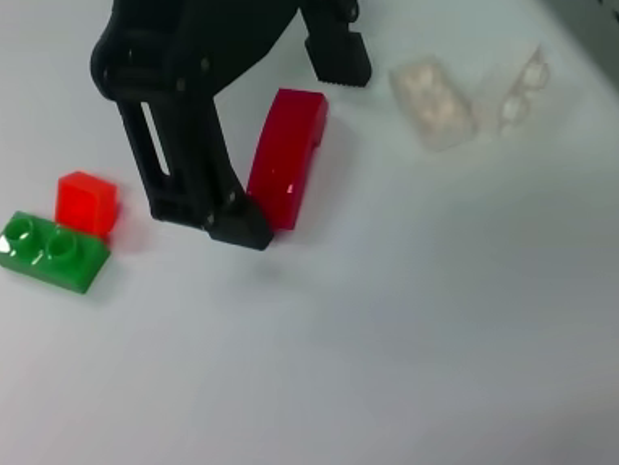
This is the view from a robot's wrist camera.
What's the actual width across the red block? Answer in a sentence.
The width across the red block works out to 2 cm.
